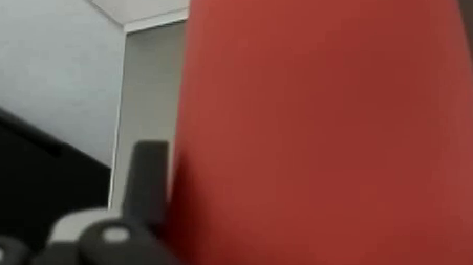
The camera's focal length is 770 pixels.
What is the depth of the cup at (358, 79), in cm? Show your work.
True span ≈ 6.5 cm
Edge pixels: (177, 121), (470, 54)
Apparent span = √((470 − 177)² + (121 − 54)²) = 301 px
Depth = focal length × true span / apparent span = 770 × 6.5 / 301 = 16.6 cm
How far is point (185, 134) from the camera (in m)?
0.165
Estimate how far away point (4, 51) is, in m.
0.381
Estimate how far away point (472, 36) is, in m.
0.244
